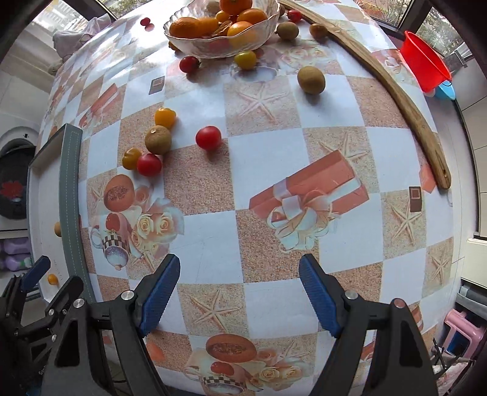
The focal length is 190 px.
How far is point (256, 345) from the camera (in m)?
0.147
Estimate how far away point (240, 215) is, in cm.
15.2
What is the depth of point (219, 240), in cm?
15.4
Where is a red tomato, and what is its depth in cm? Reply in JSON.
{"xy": [208, 136], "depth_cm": 14.0}
